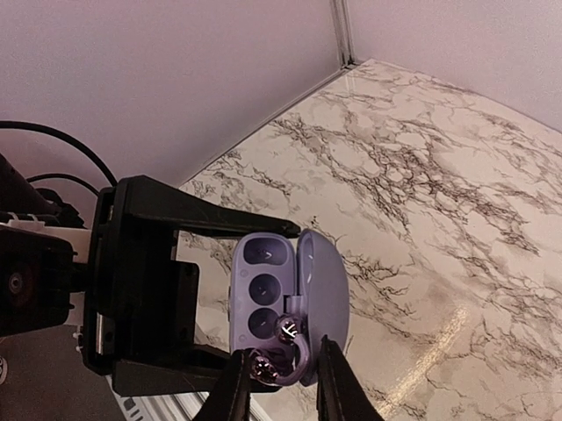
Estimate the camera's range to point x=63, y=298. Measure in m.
About 0.094 m.
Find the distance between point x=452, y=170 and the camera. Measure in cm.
It's 42.7 cm away.
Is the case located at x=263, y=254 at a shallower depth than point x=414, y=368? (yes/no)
Yes.
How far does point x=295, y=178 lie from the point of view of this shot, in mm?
Estimated at 500 mm.
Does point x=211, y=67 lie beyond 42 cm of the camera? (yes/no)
Yes.
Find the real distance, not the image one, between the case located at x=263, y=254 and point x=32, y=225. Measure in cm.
That's roughly 10.4 cm.
